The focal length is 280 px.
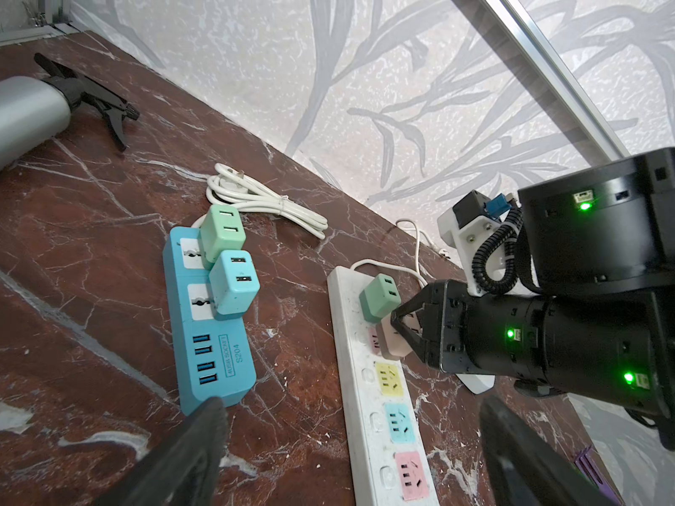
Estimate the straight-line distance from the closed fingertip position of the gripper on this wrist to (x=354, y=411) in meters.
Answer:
0.212

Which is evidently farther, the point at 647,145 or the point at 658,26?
the point at 647,145

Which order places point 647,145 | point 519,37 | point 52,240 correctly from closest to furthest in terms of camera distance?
point 52,240
point 519,37
point 647,145

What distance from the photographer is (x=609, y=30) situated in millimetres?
456

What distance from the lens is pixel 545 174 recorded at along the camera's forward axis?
0.618m

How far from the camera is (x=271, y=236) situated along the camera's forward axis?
15.79 inches

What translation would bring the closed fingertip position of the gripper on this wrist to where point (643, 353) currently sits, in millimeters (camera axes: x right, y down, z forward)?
(143, -5, 35)

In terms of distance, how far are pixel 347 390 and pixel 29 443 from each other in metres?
0.230

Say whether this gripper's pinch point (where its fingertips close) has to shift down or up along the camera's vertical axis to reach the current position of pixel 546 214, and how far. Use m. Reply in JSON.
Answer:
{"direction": "up", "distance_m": 0.070}

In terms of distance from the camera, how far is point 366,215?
60.7 centimetres

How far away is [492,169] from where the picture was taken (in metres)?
0.615

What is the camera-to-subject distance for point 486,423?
8.7cm

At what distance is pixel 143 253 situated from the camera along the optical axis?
0.938ft

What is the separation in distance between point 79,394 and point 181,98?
0.434 meters

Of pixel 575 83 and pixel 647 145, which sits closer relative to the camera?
pixel 575 83

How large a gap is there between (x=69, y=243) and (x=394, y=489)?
34.4 cm

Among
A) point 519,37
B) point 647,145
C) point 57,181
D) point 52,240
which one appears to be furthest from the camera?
point 647,145

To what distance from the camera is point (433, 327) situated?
0.717 feet

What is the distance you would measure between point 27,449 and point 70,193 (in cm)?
20.5

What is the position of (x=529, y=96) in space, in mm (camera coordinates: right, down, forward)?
(368, -280, 521)

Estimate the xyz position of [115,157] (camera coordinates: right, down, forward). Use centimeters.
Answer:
(-25.0, -10.1, 33.6)

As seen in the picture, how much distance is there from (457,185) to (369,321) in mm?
436

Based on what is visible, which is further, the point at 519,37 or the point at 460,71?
the point at 460,71

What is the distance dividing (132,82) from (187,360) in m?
0.418

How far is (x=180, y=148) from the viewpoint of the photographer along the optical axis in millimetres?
407

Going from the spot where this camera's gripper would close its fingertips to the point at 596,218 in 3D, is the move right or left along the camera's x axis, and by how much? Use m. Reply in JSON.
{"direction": "right", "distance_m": 0.123}

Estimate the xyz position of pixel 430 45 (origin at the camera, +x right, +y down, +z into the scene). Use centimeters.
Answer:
(16.1, -33.5, 48.1)
